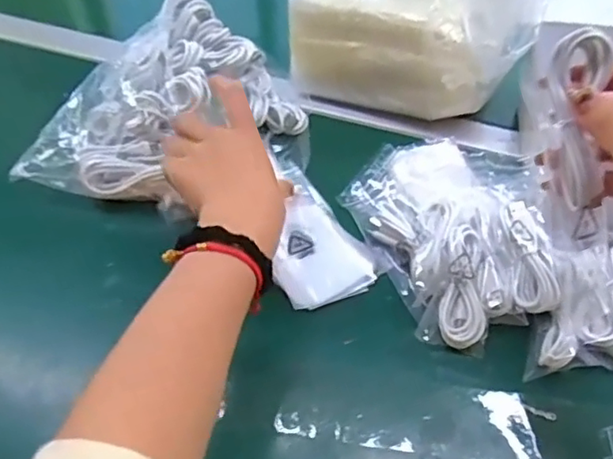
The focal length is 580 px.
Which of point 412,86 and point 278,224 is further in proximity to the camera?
point 412,86

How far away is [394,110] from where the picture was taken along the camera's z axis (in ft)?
2.011

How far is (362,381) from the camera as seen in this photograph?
0.425m

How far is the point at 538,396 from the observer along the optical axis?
1.291 feet

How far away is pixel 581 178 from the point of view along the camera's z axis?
1.033 ft

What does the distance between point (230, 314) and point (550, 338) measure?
233 millimetres

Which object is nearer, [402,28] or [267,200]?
[267,200]

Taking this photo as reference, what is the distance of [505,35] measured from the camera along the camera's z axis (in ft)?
1.797

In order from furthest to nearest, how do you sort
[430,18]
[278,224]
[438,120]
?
1. [438,120]
2. [430,18]
3. [278,224]

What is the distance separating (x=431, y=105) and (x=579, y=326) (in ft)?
0.908

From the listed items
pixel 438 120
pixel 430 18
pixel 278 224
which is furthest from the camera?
pixel 438 120

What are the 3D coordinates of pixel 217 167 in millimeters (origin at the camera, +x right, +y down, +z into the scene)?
(-58, -41, 440)

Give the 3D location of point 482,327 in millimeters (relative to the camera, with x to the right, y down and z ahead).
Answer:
(134, 74, 423)

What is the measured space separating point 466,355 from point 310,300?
128mm

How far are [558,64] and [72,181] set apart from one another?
1.365ft

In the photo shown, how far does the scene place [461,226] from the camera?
18.16 inches

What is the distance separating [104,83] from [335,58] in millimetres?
211

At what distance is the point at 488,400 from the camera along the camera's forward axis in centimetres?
39.4

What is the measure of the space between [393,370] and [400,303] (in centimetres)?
6.1

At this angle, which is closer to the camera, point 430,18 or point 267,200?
point 267,200

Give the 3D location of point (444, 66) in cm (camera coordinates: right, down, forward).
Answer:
(13.2, -15.0, 55.5)

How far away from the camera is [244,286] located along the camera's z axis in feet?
1.258

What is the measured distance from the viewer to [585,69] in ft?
1.035
